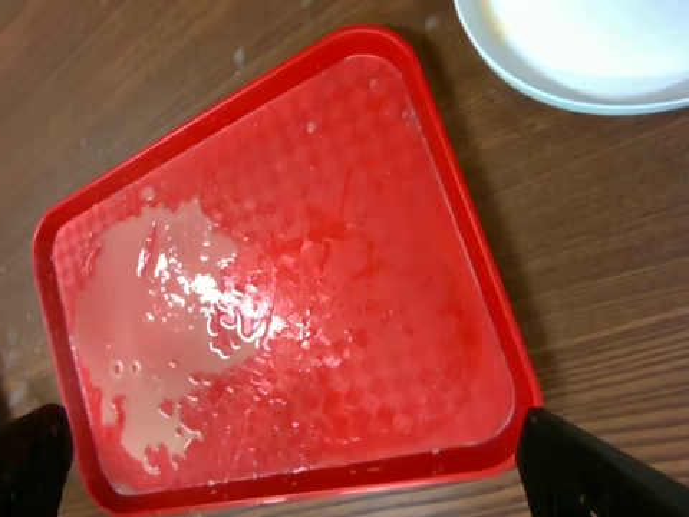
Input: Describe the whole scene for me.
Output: A red rectangular tray with rounded corners sits at an angle on a brown wood-grain surface, with a pale liquid puddle and wet smears across it. Part of a white round dish shows at the top right. Dark gripper fingers are visible at the bottom left and bottom right.
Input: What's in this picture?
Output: A wet, shallow tray lies on a wood-grain surface, with part of a white dish at the top right and dark gripper fingers at the bottom edges.
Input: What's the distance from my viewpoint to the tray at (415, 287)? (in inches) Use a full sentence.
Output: From the viewpoint of this photo, the tray at (415, 287) is 12.2 inches away.
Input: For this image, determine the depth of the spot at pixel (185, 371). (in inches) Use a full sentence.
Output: In camera coordinates, the spot at pixel (185, 371) has a depth of 15.0 inches.
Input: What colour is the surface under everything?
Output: Brown, with a wood grain
